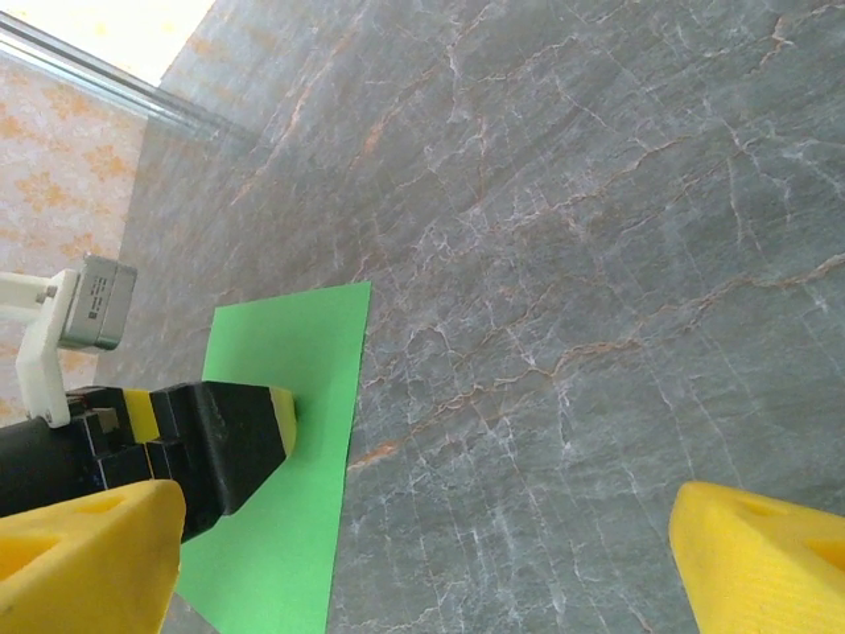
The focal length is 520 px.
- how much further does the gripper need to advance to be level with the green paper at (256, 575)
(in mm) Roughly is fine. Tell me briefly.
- About 117 mm, forward only.
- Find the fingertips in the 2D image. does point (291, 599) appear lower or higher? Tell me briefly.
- Point (291, 599) is lower in the 2D image.
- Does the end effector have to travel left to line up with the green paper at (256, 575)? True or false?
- True.
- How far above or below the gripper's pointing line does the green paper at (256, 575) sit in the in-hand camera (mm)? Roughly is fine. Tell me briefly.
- Target offset 174 mm down.
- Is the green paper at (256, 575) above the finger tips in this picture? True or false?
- False.
